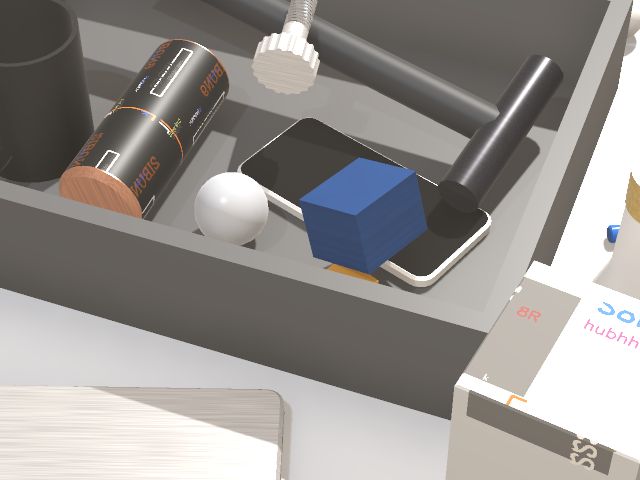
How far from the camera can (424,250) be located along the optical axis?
2.751 feet

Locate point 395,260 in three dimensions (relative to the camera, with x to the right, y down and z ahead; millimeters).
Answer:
(43, 12, 833)

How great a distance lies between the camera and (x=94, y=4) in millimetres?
1021

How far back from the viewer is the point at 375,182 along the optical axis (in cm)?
79.6

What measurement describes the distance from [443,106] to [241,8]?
14.3 cm

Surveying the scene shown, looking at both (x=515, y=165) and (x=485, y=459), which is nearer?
(x=485, y=459)

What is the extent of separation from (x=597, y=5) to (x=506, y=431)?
45.4 centimetres

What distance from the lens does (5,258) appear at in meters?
0.814

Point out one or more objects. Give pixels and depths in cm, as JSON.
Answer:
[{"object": "hammer", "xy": [427, 95], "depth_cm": 87.6}, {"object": "can", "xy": [148, 130], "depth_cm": 85.0}]

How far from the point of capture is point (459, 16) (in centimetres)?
95.0

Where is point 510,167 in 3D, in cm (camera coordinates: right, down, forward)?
(11.7, -4.5, 90.0)

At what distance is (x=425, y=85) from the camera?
87.7 centimetres

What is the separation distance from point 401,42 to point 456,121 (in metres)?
0.128

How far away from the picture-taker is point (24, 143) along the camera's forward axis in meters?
0.870

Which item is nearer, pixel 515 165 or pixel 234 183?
pixel 234 183

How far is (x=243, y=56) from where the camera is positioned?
979mm

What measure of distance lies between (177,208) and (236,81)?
0.407 ft

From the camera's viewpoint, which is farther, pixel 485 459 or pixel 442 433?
pixel 442 433
